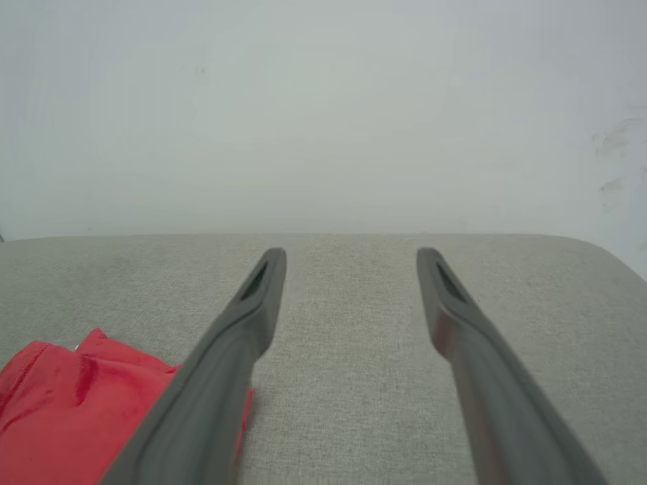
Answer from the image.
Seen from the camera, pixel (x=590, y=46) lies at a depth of 18.8 inches.
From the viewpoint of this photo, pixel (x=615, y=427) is 9.0 inches away.
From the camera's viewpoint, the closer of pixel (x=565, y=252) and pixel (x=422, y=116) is pixel (x=565, y=252).
